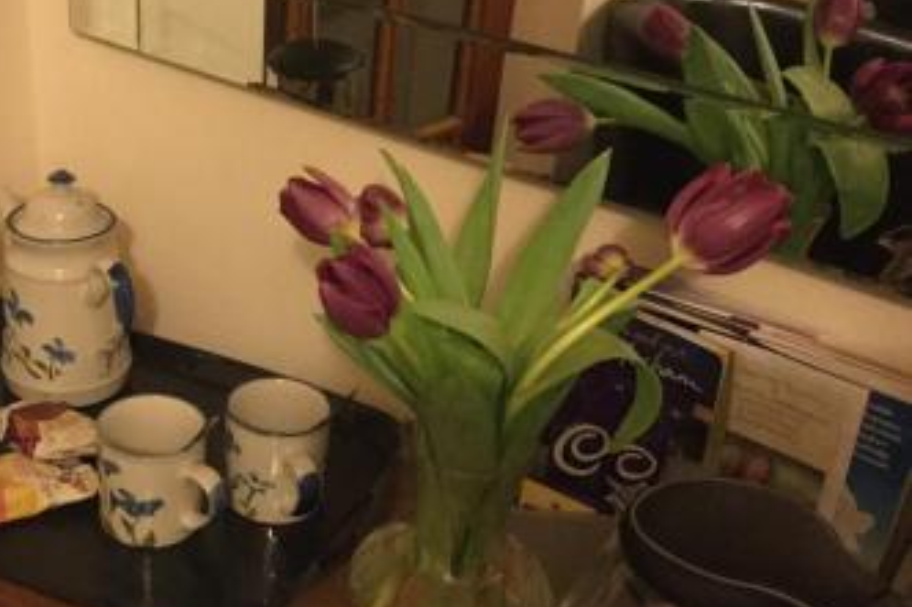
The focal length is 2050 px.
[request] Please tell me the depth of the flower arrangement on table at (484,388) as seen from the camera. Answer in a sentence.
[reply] The z-distance from the camera to the flower arrangement on table at (484,388) is 3.6 ft.
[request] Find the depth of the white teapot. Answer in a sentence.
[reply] Along the camera's viewing axis, the white teapot is 4.6 ft out.
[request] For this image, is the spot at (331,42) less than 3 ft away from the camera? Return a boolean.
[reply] False
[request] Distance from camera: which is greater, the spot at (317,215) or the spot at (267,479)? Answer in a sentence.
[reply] Between the spot at (317,215) and the spot at (267,479), the one lying at greater depth is the spot at (267,479).
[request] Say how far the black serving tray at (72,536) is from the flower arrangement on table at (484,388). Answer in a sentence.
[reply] Taking depth into account, the black serving tray at (72,536) and the flower arrangement on table at (484,388) are 1.1 ft apart.
